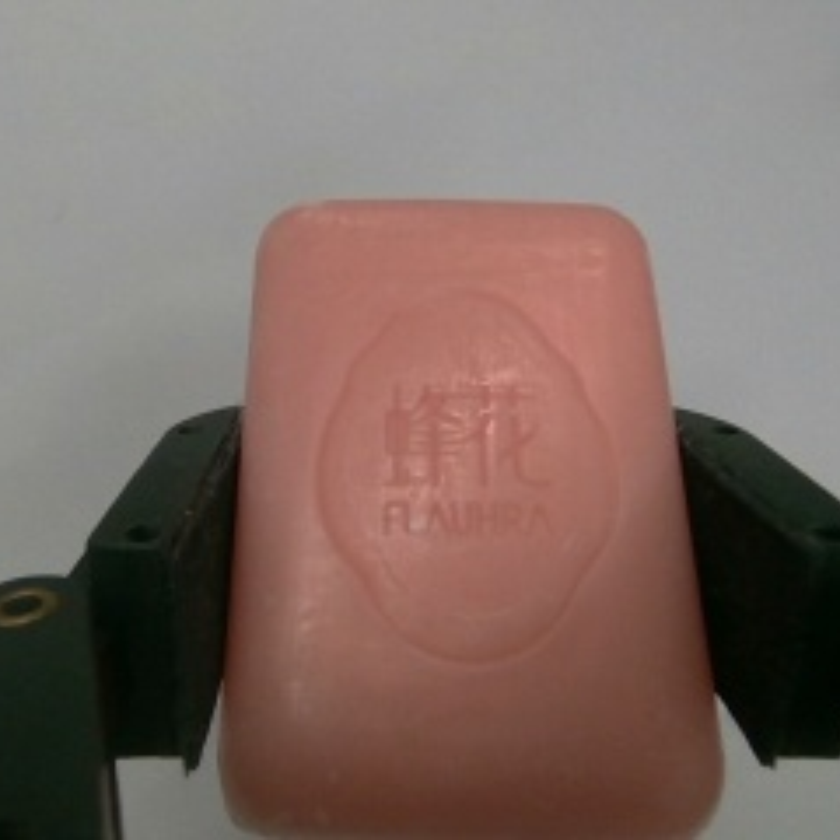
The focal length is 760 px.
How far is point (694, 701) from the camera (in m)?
0.072
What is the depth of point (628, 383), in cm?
8.0
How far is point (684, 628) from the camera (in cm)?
7.5
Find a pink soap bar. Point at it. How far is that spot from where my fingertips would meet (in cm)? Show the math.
Where the fingertips would meet: at (432, 470), depth: about 11.4 cm
Pink soap bar: at (467, 684), depth: about 7.0 cm
Forward = object depth - fingertip depth = 7.0 - 11.4 = -4.4 cm
Right of the fingertips: about 0.0 cm
Down from the fingertips: about 1.7 cm
Total distance = sqrt(forward^2 + right^2 + down^2) = sqrt((-4.4)^2 + 0.0^2 + 1.7^2) = 4.7 cm
